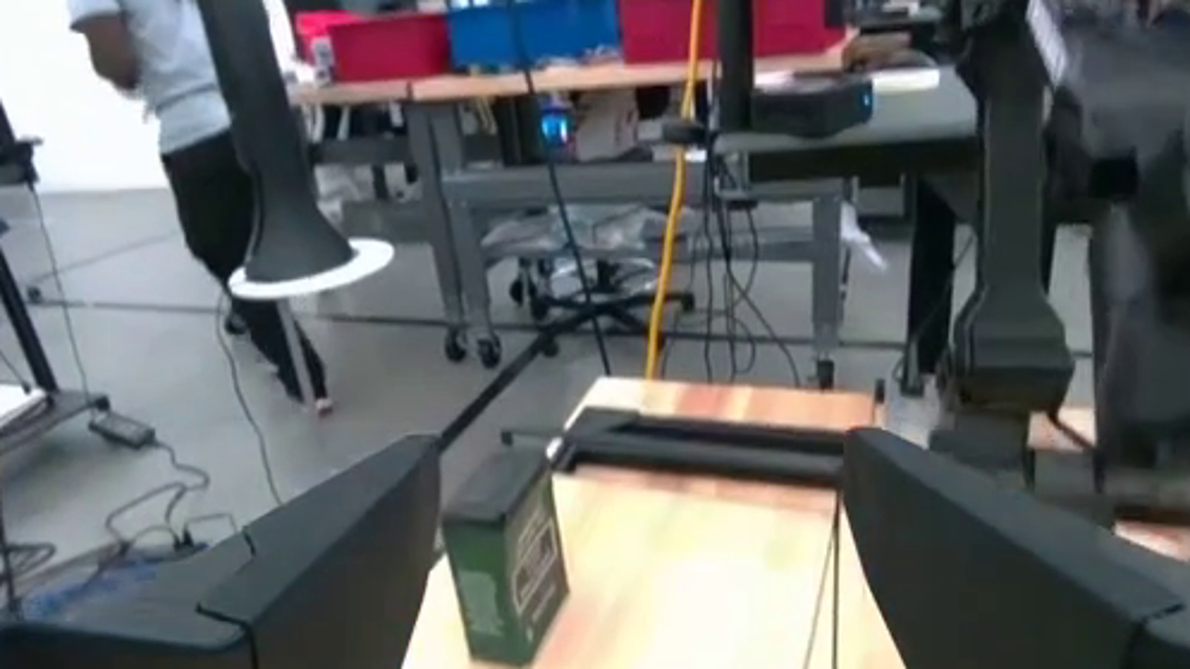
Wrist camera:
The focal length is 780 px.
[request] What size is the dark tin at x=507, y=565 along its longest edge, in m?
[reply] 0.093 m
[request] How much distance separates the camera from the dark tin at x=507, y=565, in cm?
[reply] 32.3 cm
